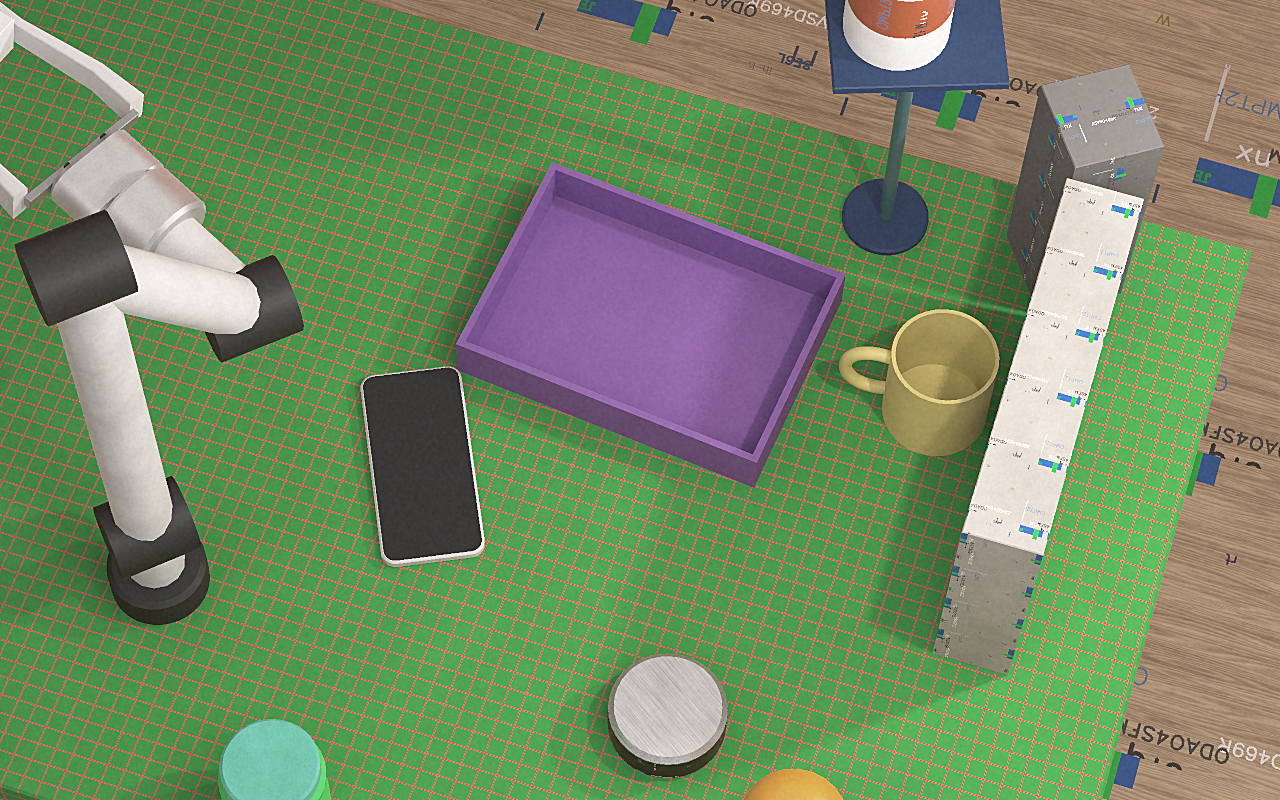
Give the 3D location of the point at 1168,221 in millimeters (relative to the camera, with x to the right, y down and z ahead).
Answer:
(587, -198, 3713)

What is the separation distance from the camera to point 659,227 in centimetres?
257.6

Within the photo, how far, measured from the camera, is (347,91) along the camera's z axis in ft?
8.683

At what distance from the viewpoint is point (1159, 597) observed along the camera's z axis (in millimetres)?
3498

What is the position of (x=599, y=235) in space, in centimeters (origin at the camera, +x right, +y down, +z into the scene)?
(-3.1, -12.7, 258.6)

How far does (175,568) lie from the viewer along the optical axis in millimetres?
2393

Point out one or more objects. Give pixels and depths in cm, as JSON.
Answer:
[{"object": "phone", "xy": [422, 466], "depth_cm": 248.3}, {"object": "box", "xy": [1036, 426], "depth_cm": 228.8}]

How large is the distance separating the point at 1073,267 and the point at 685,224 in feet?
1.125

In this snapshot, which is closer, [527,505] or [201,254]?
[201,254]

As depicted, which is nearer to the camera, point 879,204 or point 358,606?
point 358,606

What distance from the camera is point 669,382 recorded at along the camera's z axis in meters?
2.526

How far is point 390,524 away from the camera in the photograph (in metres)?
2.460

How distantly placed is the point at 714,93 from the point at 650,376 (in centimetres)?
129.7

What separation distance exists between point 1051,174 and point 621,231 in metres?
0.350

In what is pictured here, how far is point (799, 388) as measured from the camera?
8.278ft

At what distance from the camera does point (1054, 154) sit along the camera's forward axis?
95.18 inches

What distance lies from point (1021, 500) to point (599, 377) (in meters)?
0.401

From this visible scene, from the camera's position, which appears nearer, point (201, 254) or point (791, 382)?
point (201, 254)
